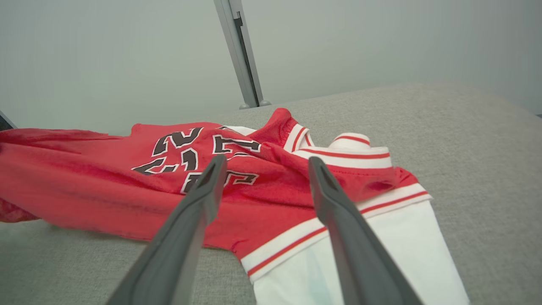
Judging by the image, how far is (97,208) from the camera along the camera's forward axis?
0.647 feet

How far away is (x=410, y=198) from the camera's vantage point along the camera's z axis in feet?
0.570

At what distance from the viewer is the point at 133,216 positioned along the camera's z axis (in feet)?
0.647

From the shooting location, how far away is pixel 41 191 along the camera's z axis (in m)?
0.193

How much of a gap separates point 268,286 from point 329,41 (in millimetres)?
608

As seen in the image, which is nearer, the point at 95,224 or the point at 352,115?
the point at 95,224

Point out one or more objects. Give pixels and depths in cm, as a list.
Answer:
- garment [271, 198]: 18.5 cm

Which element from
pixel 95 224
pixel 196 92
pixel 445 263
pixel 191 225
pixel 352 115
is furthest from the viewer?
pixel 196 92

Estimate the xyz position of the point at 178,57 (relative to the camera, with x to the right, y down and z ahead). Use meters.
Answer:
(-0.274, -0.280, 0.622)

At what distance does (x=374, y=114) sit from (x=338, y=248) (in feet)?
0.881

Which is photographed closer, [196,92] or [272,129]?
[272,129]

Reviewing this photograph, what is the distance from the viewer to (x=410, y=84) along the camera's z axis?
35.9cm

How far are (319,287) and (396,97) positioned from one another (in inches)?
12.20

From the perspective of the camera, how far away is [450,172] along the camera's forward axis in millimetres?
192

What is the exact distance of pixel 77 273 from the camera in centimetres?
18.1

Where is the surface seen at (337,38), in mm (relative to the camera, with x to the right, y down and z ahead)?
(185, -308, 564)

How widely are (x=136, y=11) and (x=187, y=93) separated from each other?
0.826 ft

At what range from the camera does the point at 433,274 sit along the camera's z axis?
0.134 m
